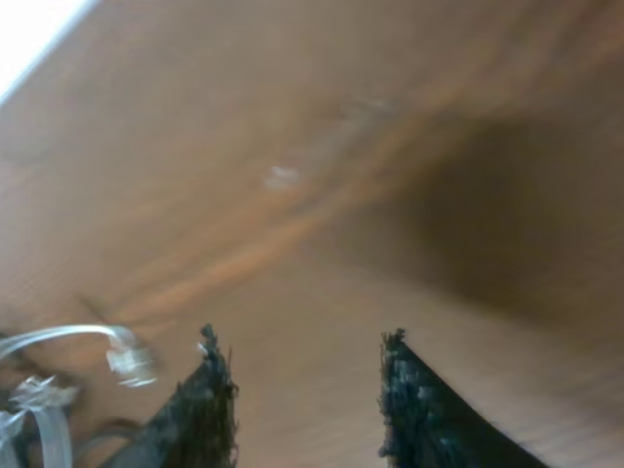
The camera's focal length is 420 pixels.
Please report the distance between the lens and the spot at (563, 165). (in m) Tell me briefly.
Maybe 0.180 m.
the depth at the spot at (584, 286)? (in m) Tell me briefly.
That's 0.168 m.
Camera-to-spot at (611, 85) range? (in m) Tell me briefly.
I'd estimate 0.179 m.
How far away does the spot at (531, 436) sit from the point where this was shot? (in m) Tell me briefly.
About 0.165 m from the camera.
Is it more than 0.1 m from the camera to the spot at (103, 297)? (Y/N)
Y
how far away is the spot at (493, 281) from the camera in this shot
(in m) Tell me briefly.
I'd estimate 0.183 m.
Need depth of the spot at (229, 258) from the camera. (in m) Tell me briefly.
Its depth is about 0.252 m.
